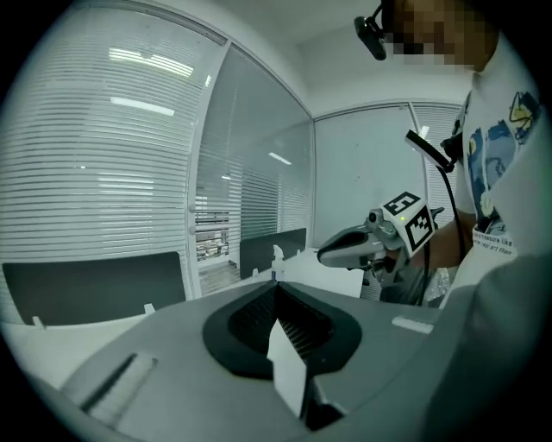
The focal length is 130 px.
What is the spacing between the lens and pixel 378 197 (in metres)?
1.071

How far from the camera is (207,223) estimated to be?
0.587 meters

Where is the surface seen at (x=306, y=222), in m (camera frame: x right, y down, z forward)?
(0.316, 0.025, 1.351)

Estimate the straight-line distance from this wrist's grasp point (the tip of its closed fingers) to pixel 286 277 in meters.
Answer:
0.770

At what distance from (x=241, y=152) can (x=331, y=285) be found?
966 millimetres

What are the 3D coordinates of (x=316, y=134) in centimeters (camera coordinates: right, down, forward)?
(49.8, -106.2, 140.7)

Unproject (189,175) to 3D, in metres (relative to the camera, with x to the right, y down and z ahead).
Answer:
(-0.387, -0.196, 0.499)

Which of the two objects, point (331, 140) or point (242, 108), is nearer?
point (242, 108)

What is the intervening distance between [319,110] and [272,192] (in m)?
1.403

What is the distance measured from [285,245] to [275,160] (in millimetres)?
674

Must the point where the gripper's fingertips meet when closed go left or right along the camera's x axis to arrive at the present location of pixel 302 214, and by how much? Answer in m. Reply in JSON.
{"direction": "right", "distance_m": 0.246}

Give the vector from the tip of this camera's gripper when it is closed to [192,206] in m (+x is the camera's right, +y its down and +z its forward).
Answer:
(-0.381, -0.112, 0.411)

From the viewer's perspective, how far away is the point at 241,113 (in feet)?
2.220

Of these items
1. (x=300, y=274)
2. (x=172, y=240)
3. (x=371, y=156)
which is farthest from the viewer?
(x=371, y=156)

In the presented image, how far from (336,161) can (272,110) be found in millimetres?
843

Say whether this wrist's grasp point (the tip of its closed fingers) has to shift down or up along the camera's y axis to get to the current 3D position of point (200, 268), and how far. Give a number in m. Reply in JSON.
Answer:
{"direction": "down", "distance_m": 0.183}

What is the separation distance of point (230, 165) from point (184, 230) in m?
0.411

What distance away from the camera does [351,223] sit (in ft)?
4.051

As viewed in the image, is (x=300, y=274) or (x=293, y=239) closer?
(x=300, y=274)

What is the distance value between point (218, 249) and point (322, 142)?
5.100 feet

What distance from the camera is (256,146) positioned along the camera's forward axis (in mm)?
791

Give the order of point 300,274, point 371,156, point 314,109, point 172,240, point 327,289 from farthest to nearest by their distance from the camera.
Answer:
point 314,109 → point 371,156 → point 300,274 → point 327,289 → point 172,240

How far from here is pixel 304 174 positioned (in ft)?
4.199

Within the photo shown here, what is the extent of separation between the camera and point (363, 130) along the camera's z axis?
1.089 meters

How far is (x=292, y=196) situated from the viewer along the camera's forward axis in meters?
1.133

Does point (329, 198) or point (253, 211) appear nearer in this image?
point (253, 211)

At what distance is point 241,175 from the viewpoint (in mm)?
720
